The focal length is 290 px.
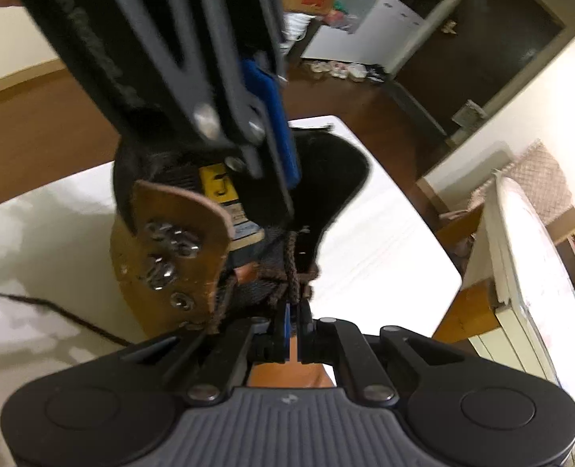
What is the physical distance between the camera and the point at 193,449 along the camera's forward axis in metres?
0.041

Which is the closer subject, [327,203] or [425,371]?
[425,371]

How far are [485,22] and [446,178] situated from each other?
212.9 cm

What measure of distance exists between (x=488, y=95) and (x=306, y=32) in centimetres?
215.6

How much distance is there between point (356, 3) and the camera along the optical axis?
5.959 ft

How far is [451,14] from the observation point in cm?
226.0

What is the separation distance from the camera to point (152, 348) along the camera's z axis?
74mm

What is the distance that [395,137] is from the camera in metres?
2.277

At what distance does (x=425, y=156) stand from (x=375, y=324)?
2461mm

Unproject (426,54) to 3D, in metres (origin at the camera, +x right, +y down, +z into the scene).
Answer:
(1.602, -2.082, 2.730)

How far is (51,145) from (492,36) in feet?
12.512

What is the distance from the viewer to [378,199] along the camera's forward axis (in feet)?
1.627

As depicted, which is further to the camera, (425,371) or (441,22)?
(441,22)

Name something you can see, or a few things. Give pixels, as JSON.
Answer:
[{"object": "boot", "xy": [178, 247]}, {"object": "dark brown lace", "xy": [292, 263]}]

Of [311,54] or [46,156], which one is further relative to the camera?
[311,54]

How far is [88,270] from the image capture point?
0.768 feet

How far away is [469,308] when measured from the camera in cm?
56.9

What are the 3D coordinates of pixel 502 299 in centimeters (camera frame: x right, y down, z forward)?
(44.8, 13.7, 49.3)
